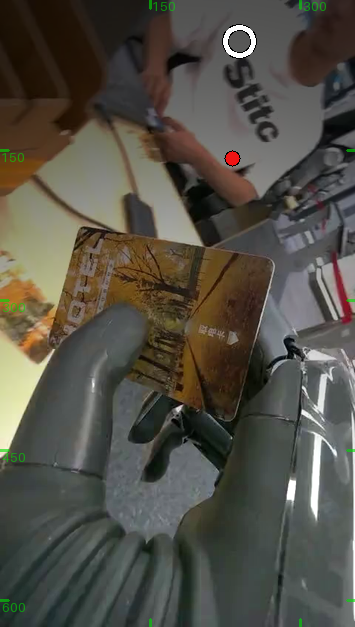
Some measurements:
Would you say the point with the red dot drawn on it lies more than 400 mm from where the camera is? yes
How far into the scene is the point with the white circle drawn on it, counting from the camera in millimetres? 759 mm
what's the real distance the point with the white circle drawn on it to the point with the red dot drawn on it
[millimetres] 255 mm
